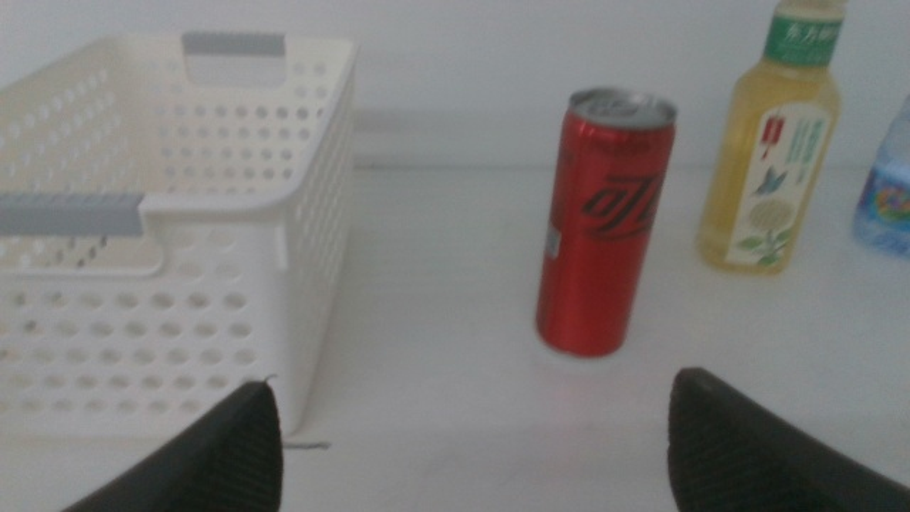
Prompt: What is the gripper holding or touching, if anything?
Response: Nothing.

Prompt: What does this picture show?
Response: A white plastic basket with grey handles, a red can, a bottle of yellow drink and part of a clear bottle with a blue label stand on a white surface, with two dark gripper fingers at the bottom edge.

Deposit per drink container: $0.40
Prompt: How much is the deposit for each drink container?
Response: The deposit is $0.40 per drink container.

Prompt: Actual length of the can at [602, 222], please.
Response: Around 15.2 centimetres

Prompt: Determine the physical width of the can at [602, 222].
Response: Around 5.4 centimetres

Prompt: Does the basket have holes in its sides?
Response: Yes, it does.

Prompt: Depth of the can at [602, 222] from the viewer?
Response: Around 33.2 centimetres

